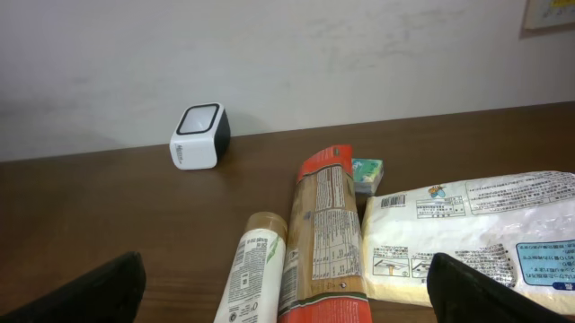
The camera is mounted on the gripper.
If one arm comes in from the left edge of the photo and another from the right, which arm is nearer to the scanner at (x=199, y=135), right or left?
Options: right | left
left

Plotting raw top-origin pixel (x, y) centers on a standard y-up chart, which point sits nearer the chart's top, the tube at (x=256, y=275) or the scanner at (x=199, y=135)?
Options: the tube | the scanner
the tube

